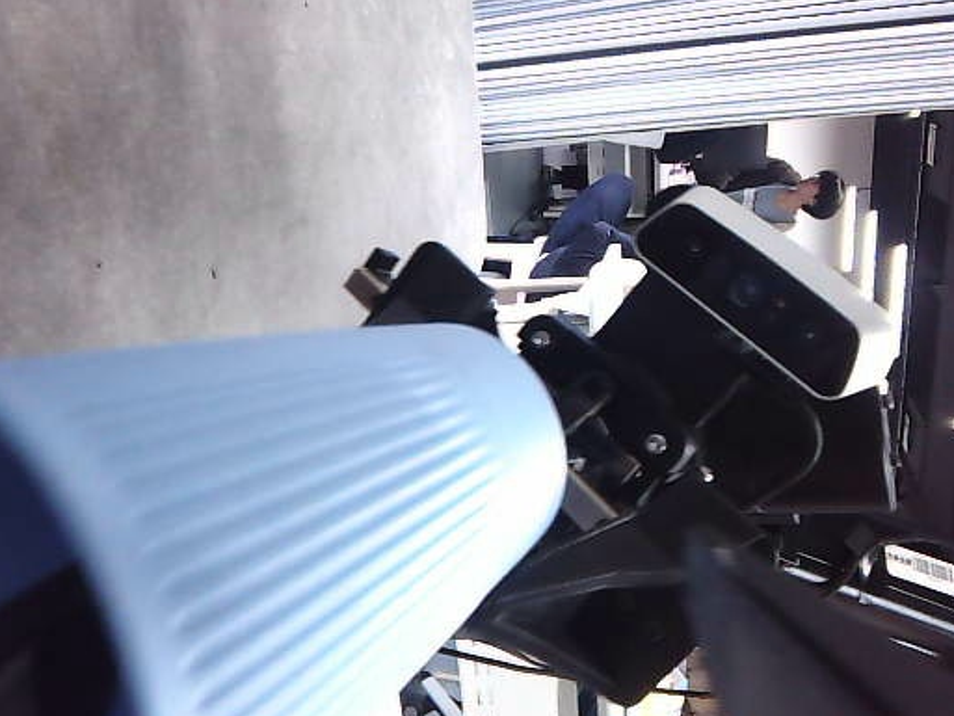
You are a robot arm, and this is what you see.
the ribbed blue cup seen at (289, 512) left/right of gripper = Left
